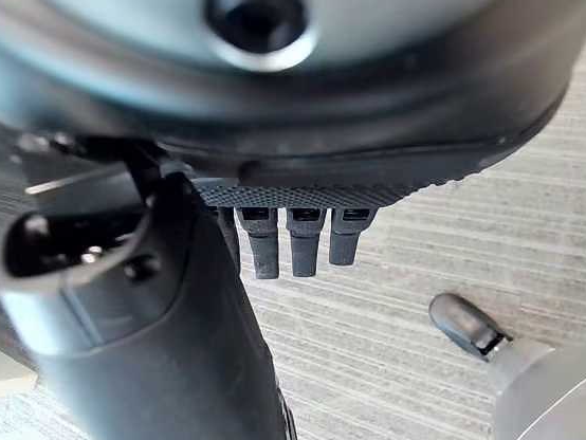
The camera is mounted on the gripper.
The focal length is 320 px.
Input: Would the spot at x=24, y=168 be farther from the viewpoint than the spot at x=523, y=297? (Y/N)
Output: N.
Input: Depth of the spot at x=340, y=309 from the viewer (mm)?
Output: 536
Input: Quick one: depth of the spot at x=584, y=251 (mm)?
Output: 443
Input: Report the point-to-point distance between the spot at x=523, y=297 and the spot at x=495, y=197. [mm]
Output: 152
